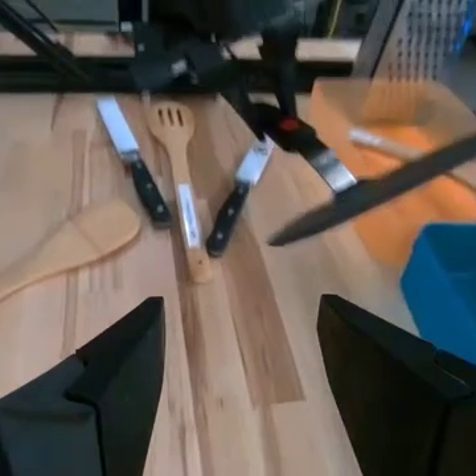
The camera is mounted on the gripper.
- the pale wooden spatula at <95, 233> from gripper fingertips: 13 inches.
- the black handle at <230, 210> ahead of fingertips along the gripper's axis: 13 inches.
